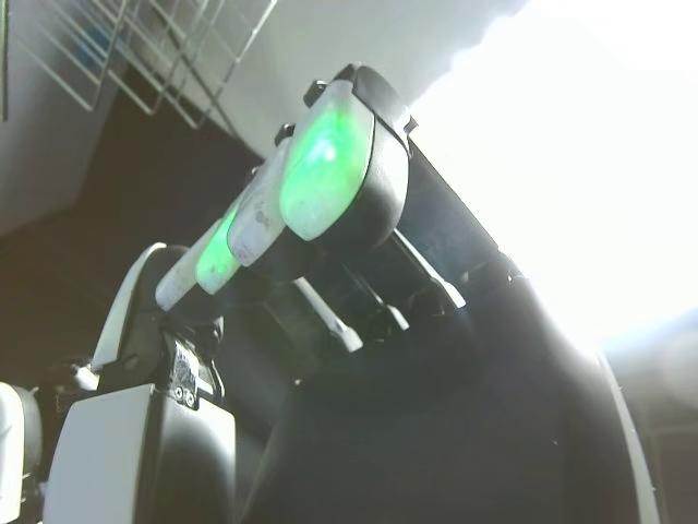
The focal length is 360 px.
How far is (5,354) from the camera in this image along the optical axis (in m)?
0.68

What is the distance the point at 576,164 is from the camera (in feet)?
1.49

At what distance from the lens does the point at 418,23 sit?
15.23 inches

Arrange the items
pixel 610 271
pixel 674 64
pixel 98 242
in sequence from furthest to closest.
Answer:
1. pixel 98 242
2. pixel 610 271
3. pixel 674 64

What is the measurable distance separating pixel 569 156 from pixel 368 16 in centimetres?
29.1

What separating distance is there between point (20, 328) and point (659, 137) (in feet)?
3.62

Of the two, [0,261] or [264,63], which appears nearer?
[264,63]

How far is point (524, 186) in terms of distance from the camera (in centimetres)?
49.3

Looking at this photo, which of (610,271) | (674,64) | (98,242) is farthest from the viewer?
(98,242)

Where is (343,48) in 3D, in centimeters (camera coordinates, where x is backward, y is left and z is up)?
(-42.3, 3.6, 27.1)

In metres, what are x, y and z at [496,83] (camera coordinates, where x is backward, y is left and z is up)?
(-0.411, -0.142, 0.224)

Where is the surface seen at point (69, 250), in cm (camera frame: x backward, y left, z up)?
(-74.5, 63.9, 5.9)

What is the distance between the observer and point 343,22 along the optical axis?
40.3 centimetres

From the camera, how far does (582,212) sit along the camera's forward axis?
0.49 meters

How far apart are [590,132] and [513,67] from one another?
0.401 feet

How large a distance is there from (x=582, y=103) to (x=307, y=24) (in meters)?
0.33

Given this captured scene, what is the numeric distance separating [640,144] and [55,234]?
1012mm

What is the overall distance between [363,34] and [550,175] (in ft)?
0.95

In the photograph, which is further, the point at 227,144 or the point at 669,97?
the point at 227,144

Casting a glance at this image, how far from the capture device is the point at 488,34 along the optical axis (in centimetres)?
37.9

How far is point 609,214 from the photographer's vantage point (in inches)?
19.07

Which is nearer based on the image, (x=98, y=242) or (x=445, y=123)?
(x=445, y=123)

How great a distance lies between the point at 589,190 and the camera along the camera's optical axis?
47.2 cm
